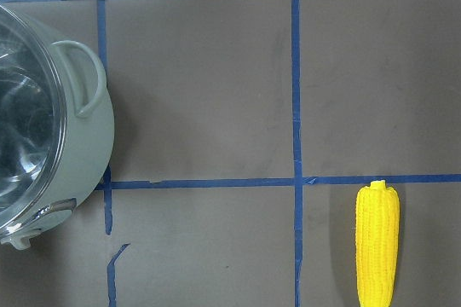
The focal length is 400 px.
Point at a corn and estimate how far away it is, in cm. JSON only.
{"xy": [377, 203], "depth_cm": 45.9}
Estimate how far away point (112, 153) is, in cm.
50.1
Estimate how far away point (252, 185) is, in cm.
50.2
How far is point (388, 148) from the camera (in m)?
0.497
